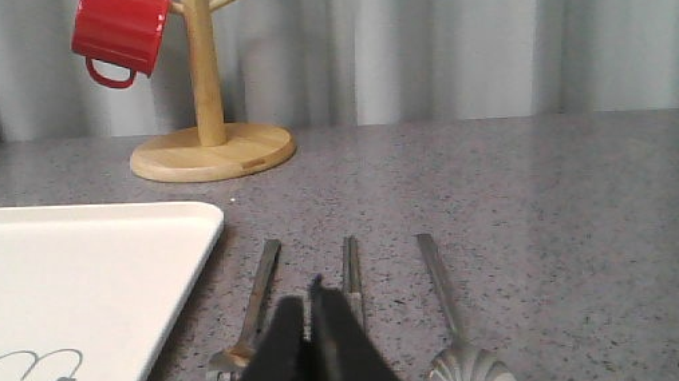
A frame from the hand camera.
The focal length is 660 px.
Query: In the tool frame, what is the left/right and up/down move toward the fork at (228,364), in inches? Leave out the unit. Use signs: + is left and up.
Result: +1.3, -4.1
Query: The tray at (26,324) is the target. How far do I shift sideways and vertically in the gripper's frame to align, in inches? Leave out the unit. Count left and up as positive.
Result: +5.8, -5.1
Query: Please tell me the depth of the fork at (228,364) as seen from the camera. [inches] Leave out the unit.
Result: 10.9
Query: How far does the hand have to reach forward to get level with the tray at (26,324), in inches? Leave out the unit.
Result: 7.7
